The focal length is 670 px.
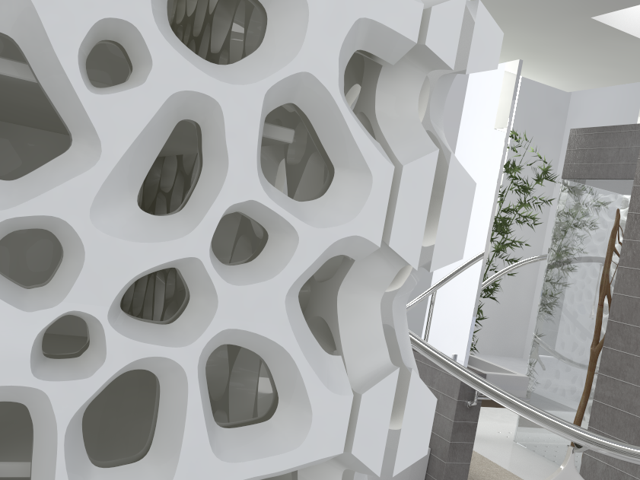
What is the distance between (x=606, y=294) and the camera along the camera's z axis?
5.03m

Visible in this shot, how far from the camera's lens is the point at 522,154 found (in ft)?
40.6

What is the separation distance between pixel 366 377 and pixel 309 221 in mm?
233

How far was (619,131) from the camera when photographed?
5.51 meters

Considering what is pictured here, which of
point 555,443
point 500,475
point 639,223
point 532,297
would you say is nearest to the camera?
point 639,223

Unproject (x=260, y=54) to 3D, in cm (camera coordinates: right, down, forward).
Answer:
(-7, -22, 81)

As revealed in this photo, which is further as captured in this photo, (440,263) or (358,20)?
(440,263)

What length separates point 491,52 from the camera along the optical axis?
909mm

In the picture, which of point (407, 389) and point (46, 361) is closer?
point (46, 361)

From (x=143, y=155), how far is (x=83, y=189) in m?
0.08

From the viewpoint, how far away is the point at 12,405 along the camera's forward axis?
104 centimetres

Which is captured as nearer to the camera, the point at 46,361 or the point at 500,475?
the point at 46,361

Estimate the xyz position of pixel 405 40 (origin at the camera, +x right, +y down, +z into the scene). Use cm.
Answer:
(11, -25, 85)

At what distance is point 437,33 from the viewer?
87 cm

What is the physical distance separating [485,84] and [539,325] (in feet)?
8.09

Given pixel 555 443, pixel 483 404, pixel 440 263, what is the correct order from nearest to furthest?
pixel 440 263 < pixel 555 443 < pixel 483 404

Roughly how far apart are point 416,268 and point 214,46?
1.18 m

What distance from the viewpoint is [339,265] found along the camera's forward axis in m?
1.07

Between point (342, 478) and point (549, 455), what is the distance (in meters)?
5.16

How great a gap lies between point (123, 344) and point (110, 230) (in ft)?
0.41

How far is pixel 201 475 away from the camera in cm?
78

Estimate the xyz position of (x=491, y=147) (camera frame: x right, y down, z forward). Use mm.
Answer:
(1111, -594, 4352)

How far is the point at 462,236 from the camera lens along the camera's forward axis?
916 millimetres
